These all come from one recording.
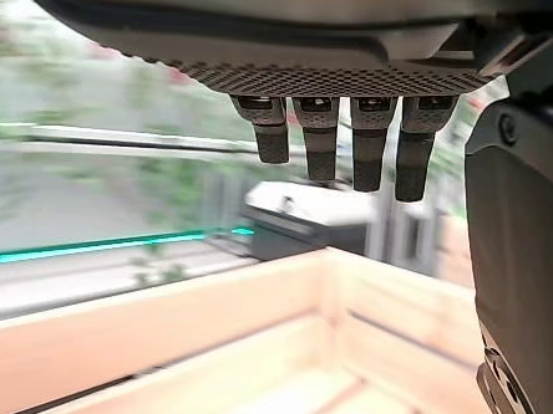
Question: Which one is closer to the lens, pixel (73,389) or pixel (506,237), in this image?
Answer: pixel (506,237)

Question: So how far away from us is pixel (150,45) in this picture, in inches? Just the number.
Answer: 2.6

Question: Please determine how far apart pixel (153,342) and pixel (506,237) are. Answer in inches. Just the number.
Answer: 12.2

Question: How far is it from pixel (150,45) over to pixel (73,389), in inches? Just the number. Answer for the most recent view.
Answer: 12.0

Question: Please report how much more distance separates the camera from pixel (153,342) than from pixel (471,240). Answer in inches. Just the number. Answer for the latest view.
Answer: 9.0

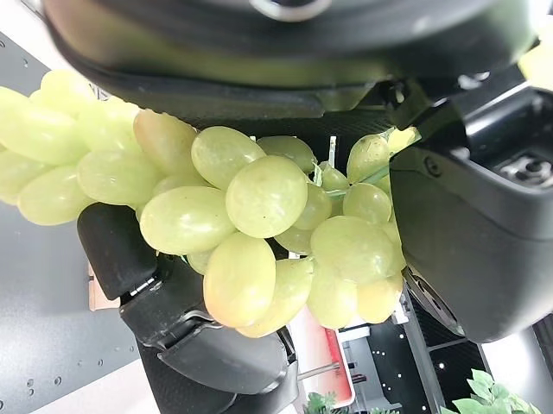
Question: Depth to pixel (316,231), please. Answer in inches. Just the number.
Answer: 4.0

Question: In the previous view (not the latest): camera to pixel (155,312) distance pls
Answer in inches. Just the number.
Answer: 13.2

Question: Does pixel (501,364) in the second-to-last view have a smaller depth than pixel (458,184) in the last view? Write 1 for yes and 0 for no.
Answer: 0

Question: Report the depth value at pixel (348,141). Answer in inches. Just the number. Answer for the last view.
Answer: 4.8

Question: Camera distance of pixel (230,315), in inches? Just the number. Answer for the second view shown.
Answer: 3.5

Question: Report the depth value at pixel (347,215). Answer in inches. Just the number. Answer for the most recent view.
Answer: 4.0

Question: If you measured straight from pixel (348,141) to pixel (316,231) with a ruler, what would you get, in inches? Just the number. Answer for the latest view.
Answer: 1.9

